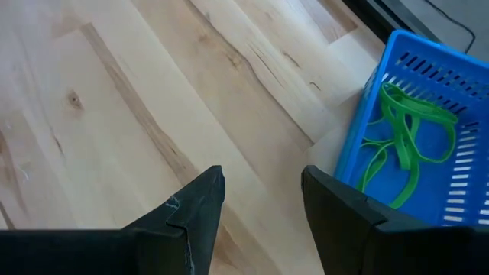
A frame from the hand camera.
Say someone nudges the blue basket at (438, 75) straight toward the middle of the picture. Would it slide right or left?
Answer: left
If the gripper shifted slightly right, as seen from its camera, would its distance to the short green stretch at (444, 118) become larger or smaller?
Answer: smaller
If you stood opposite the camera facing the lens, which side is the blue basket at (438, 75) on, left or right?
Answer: left
